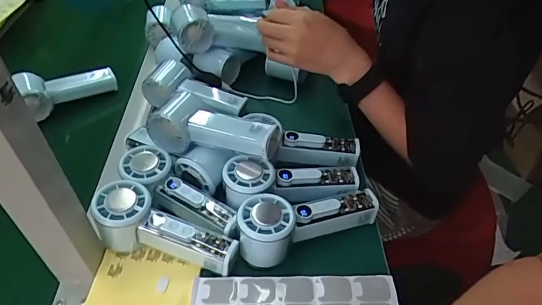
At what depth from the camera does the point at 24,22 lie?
861 millimetres

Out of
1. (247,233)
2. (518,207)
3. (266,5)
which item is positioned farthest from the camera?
(518,207)

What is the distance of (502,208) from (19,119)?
59.41 inches

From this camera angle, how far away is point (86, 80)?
628 millimetres

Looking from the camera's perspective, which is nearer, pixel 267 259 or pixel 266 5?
pixel 267 259

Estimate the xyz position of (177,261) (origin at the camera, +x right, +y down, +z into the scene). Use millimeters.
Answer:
(-99, 115, 437)

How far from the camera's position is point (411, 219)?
2.394ft

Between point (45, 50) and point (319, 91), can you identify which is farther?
point (45, 50)

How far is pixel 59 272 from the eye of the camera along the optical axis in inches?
16.39

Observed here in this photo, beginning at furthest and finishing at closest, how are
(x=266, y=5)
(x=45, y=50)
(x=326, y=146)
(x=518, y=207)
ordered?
1. (x=518, y=207)
2. (x=45, y=50)
3. (x=266, y=5)
4. (x=326, y=146)

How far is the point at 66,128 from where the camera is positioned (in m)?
0.642

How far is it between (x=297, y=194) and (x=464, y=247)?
478 mm

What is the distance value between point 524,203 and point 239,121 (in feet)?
4.239

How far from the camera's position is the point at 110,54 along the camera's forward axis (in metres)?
0.985

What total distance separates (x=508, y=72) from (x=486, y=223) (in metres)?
0.323

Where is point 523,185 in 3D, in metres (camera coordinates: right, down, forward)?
(0.899, 0.116, 1.478)

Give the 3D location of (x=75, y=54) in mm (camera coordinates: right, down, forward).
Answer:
(-458, -230, 972)

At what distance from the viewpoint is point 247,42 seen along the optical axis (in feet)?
2.187

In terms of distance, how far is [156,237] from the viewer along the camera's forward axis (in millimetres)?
420

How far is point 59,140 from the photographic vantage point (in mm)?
643

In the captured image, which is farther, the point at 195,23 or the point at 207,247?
the point at 195,23

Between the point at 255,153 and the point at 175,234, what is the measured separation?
12.0cm

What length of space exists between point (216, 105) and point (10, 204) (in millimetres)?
303
